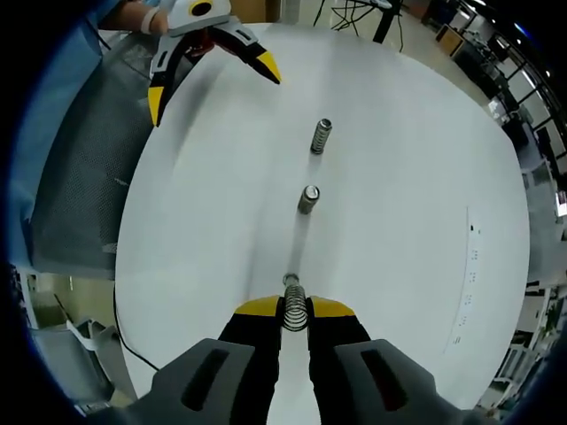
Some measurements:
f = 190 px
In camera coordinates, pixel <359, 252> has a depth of 0.207 meters.
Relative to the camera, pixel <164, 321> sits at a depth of 0.178 meters.
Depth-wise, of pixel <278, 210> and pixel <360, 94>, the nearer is pixel <278, 210>.
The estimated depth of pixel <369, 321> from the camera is 0.193 meters.
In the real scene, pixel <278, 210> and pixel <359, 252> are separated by 0.106 meters, point to point.
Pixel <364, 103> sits 0.249 meters from the camera.
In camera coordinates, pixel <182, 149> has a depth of 0.220 meters.
